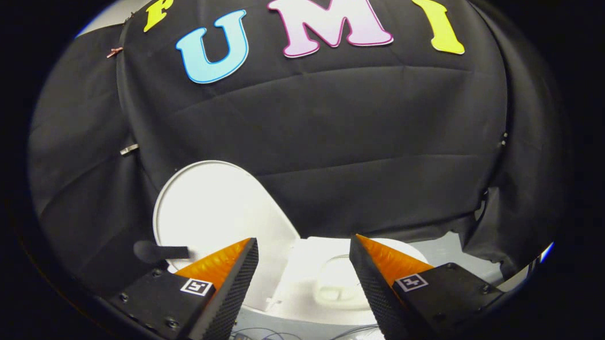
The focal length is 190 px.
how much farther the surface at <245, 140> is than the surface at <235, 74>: 13.6cm.
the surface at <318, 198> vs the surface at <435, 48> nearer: The surface at <435, 48>.
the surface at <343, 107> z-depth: 58.4cm.
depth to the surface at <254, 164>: 75.2cm.
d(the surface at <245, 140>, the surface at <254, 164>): 12.0cm.
